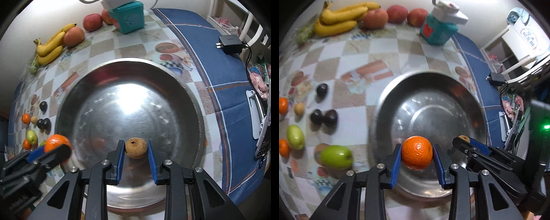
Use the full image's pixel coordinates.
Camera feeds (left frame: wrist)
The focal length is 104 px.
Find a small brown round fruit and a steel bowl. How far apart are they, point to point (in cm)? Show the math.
Small brown round fruit: pixel (136, 147), depth ≈ 11.0 cm
Steel bowl: pixel (189, 94), depth ≈ 12.0 cm
Gap in the image plane ≈ 9.4 cm
Depth gap = 12.0 - 11.0 = 1.0 cm
Straight-line distance = √(gap in the image plane² + depth gap²) = √(9.4² + 1.0²) = 9.5 cm
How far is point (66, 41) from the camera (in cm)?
21.1
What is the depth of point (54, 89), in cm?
21.5
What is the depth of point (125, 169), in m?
0.146
